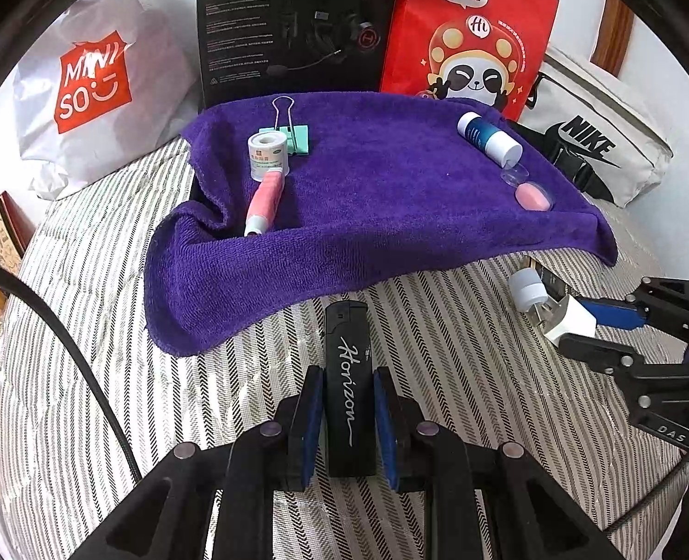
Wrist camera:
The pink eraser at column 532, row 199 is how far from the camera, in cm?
20.5 centimeters

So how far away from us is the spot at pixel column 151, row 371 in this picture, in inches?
4.5 inches

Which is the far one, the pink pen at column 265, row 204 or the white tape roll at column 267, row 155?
the white tape roll

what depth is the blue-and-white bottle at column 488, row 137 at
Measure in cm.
24.7 centimeters

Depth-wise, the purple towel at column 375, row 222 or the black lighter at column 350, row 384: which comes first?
the black lighter

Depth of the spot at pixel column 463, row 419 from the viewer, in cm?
11.6 centimeters

